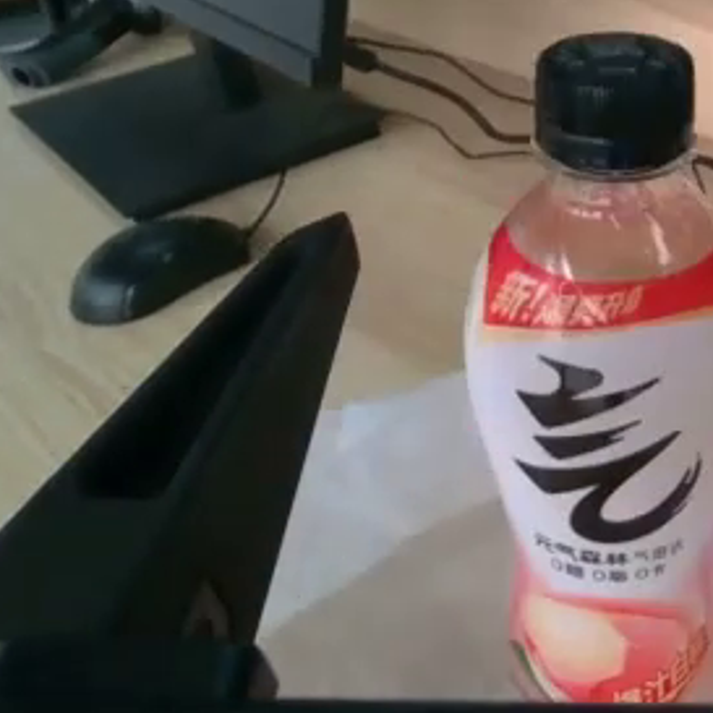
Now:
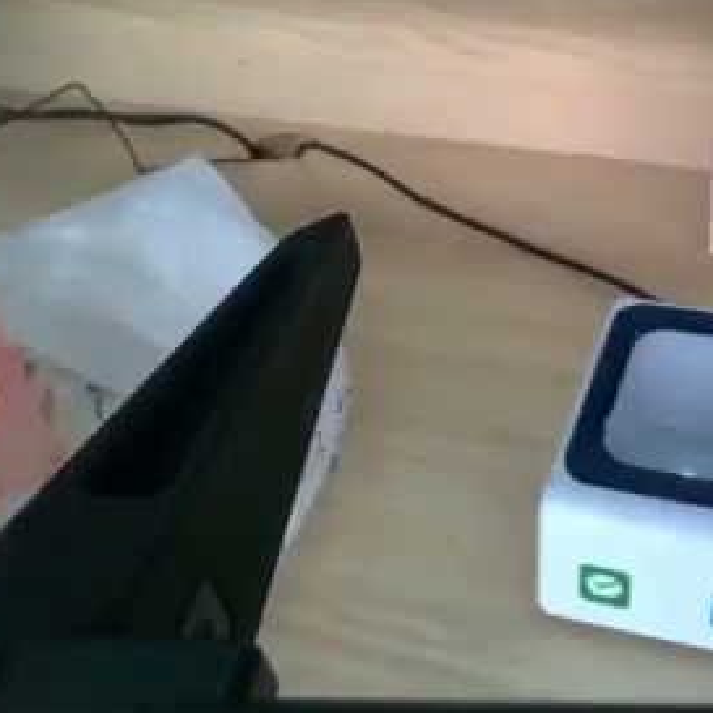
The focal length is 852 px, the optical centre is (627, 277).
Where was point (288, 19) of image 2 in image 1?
out of view
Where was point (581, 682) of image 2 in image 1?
out of view
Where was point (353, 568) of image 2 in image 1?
out of view
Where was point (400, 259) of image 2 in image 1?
out of view
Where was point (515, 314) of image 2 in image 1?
out of view
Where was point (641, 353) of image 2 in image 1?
out of view
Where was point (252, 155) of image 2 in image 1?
out of view
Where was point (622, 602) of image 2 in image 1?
out of view
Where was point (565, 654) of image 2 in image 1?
out of view
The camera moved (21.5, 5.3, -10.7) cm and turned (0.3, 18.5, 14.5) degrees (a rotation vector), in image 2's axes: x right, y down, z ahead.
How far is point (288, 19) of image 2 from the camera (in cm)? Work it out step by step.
Same point in image 1: out of view, so can't triangulate
Estimated depth ≈ 60.0 cm
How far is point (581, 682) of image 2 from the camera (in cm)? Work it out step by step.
Same point in image 1: out of view, so can't triangulate
Estimated depth ≈ 28.6 cm
